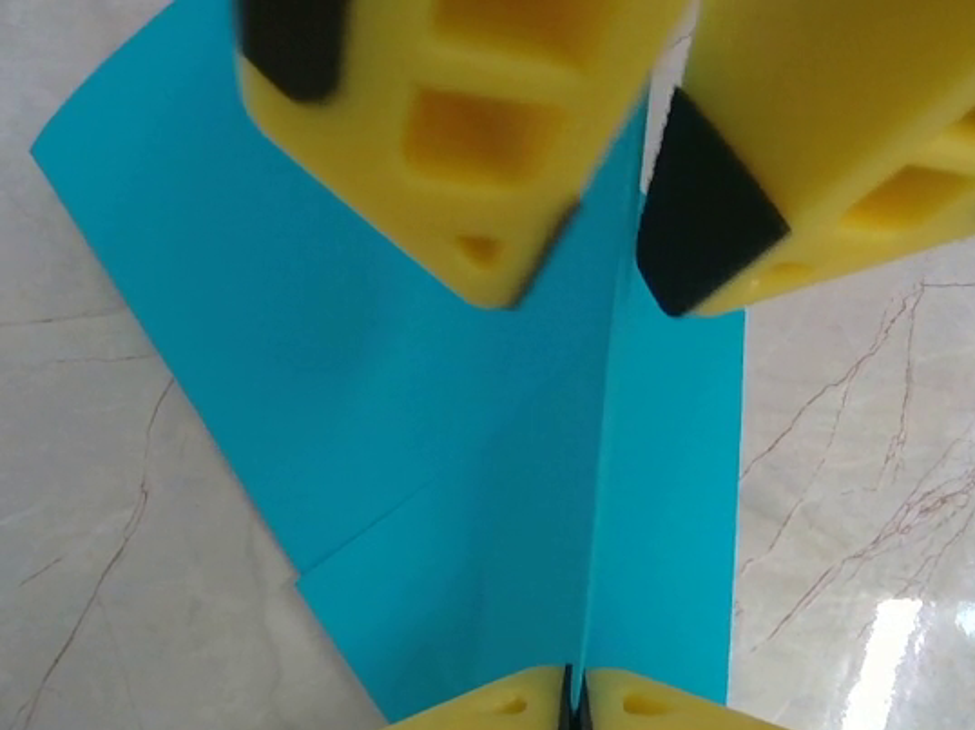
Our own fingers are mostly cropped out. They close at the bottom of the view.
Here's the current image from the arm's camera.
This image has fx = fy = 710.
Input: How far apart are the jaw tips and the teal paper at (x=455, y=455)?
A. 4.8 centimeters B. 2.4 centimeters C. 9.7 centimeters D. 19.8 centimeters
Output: A. 4.8 centimeters
